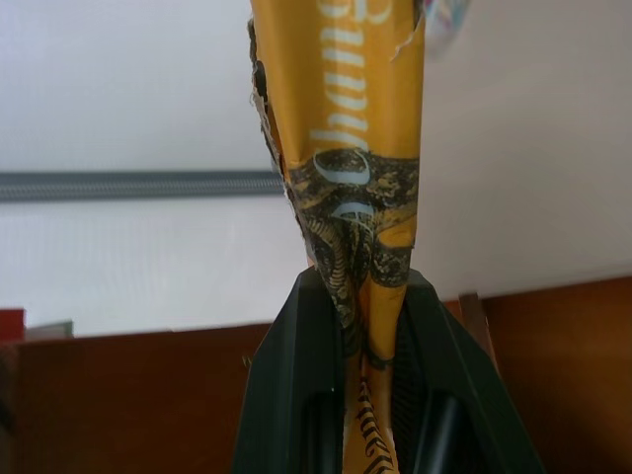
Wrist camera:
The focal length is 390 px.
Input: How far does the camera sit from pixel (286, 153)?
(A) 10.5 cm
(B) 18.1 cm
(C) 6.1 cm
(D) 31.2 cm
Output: C
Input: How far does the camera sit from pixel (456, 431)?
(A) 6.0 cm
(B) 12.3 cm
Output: A
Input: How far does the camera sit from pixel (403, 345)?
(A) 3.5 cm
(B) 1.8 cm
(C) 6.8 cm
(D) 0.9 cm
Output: C
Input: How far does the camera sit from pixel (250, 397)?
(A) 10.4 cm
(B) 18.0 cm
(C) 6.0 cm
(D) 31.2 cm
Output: C
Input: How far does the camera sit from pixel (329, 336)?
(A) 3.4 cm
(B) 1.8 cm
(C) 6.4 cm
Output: C
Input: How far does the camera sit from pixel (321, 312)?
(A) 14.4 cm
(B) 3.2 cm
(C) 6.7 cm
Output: C
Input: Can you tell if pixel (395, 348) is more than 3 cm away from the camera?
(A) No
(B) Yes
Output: B
